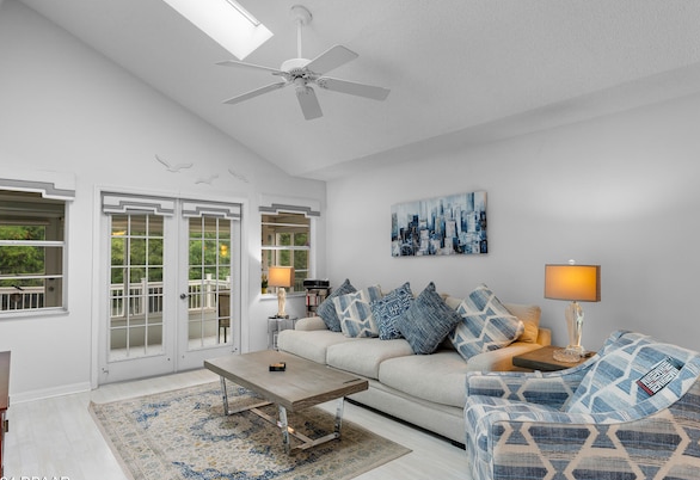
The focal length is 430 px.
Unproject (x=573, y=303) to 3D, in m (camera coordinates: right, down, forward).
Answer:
(1.59, 0.46, 3.06)

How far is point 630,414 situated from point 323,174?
4.48 meters

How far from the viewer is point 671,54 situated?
254 centimetres

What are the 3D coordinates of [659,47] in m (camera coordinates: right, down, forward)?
(1.81, -1.13, 2.52)

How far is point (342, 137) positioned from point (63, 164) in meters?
2.71

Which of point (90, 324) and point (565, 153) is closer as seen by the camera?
point (565, 153)

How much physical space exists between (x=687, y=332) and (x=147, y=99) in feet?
17.3

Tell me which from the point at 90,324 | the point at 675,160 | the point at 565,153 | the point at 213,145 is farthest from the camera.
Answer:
the point at 213,145

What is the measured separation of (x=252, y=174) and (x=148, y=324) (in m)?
2.11

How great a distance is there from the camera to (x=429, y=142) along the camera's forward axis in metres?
4.13

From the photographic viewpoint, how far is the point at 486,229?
4064 millimetres

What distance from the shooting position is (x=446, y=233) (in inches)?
173

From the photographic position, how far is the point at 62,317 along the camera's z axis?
413 centimetres

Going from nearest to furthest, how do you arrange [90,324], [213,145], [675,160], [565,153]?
[675,160] < [565,153] < [90,324] < [213,145]

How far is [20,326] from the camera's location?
12.8 ft

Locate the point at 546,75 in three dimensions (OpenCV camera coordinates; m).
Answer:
(1.35, -1.13, 2.97)

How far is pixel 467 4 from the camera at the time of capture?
2.68 meters

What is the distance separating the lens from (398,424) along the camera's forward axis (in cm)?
330

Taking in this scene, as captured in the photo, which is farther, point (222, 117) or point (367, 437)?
point (222, 117)

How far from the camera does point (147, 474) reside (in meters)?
2.53

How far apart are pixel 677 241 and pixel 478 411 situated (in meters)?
1.97

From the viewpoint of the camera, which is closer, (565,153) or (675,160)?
(675,160)

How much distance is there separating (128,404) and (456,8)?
402cm
